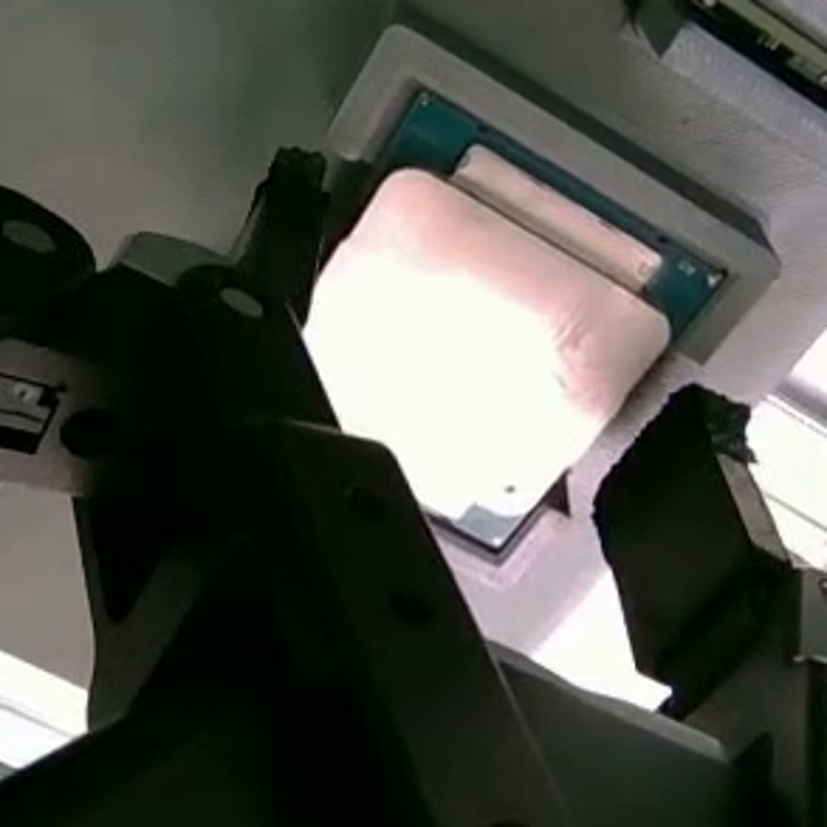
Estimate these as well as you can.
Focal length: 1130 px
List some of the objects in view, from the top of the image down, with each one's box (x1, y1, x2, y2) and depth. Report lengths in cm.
gray square holder: [325, 20, 779, 649], 18.8 cm
gray plastic block: [327, 23, 779, 361], 13.2 cm

